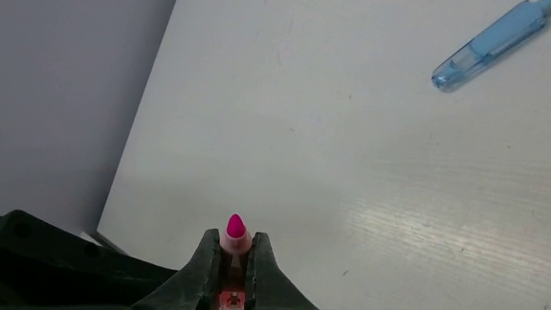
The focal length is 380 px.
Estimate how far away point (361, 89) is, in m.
0.38
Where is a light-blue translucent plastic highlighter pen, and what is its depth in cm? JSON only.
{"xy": [526, 18], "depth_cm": 27.6}
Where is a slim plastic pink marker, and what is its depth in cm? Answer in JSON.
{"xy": [235, 239], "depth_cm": 12.3}
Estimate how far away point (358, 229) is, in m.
0.34
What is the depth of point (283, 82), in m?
0.47
